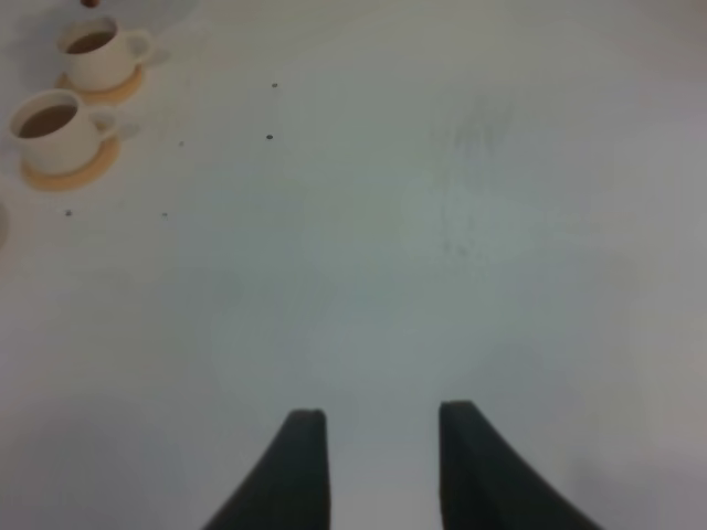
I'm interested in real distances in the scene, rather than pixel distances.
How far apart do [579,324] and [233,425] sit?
0.153 metres

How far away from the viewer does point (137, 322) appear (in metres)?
0.302

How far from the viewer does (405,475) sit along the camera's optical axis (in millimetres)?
255

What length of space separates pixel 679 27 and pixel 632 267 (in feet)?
0.687

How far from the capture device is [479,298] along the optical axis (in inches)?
11.92

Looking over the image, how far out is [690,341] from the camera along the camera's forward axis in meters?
0.288

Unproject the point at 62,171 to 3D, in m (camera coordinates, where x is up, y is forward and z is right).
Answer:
(0.050, 0.360, -0.156)

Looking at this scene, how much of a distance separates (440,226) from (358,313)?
0.064 m

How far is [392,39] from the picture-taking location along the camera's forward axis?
42.7 cm

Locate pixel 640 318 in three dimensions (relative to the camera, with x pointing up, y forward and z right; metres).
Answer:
(-0.023, 0.296, 0.124)

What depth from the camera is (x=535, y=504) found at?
83 millimetres

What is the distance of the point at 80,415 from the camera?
10.84 inches

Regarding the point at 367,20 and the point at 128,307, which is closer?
the point at 128,307

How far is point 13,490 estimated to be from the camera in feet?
0.843

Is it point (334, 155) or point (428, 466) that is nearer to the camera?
point (428, 466)

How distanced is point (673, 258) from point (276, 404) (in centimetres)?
19.4

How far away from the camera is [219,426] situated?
0.885 feet

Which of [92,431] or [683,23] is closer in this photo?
[92,431]

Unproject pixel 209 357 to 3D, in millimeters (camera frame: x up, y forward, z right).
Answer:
(-39, 289, -63)

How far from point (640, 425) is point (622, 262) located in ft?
0.268

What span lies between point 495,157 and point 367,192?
73 mm
